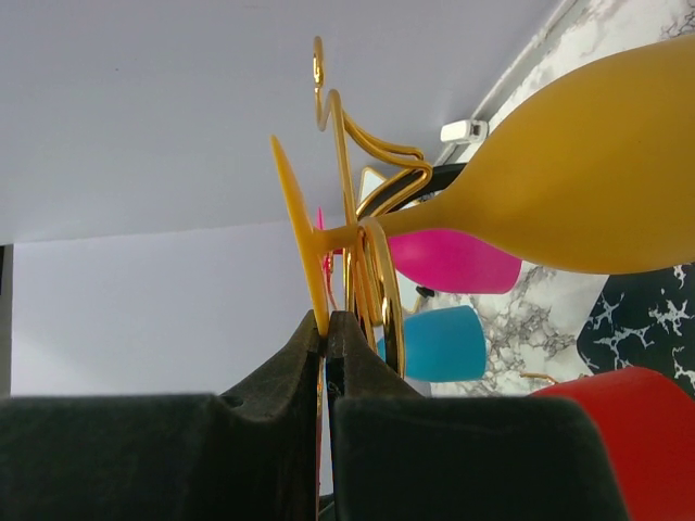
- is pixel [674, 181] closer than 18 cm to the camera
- Yes.
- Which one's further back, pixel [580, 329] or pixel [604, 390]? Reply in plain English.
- Given pixel [580, 329] and pixel [604, 390], the farther one from the lens is pixel [580, 329].
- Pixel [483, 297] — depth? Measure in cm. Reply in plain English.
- The z-distance from the camera to pixel [483, 297] is 68.7 cm.
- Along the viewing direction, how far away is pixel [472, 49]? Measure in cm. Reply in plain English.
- The picture puts pixel [472, 49] at a depth of 53.8 cm.
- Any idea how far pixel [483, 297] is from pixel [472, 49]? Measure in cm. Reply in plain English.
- In the real scene, pixel [483, 297] and pixel [472, 49] are separated by 36.5 cm, point to point.
